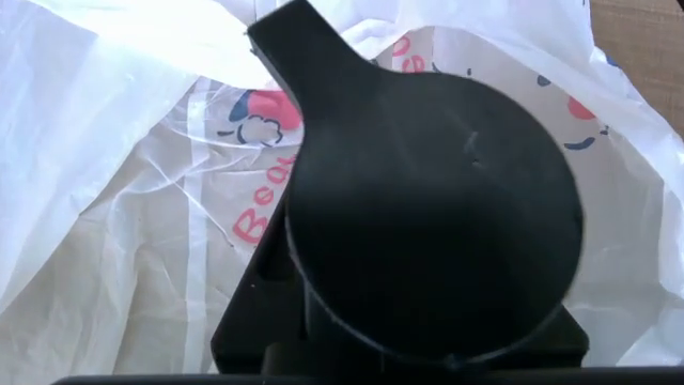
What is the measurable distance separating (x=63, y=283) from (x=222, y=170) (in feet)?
0.301

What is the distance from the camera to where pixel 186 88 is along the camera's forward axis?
18.5 centimetres

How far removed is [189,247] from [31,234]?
0.072m

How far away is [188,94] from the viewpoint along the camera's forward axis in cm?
18.9

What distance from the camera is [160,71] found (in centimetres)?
17.9

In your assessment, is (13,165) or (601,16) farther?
(601,16)

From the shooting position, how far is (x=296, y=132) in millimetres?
188

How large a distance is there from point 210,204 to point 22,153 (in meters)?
0.084

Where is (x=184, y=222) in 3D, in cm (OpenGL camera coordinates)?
(-7.9, -1.6, -17.6)

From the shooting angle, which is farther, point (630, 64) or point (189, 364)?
point (630, 64)

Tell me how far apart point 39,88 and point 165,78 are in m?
0.053

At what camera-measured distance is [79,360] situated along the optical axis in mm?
157

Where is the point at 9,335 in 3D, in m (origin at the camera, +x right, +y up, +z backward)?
(-0.152, -0.066, -0.157)

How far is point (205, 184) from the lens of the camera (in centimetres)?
18.4

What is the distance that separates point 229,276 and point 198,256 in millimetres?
19

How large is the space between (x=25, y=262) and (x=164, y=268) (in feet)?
0.207

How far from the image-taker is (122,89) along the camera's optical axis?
0.173m

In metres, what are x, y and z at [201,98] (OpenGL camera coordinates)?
(-0.077, 0.051, -0.191)

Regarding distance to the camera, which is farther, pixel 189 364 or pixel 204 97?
pixel 204 97

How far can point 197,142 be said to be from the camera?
0.623ft

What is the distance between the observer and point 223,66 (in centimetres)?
17.7
